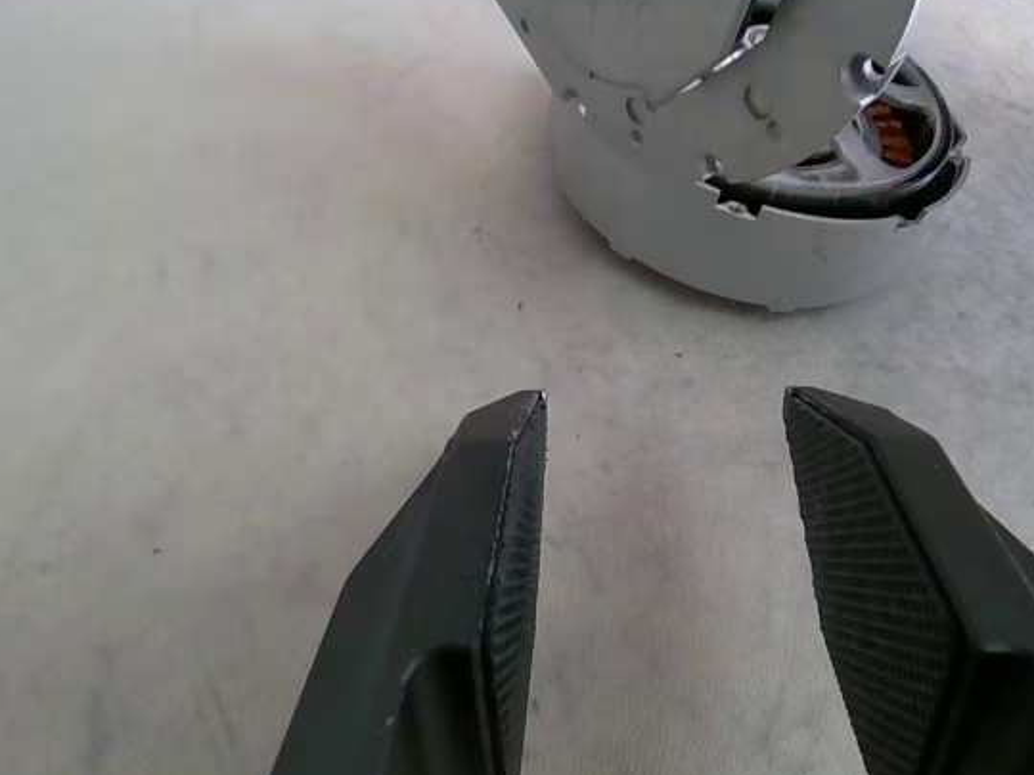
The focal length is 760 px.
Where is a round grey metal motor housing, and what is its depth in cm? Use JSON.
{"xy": [797, 238], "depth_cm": 12.8}
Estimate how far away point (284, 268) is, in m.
0.143
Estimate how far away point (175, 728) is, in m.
0.093
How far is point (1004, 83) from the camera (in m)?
0.215
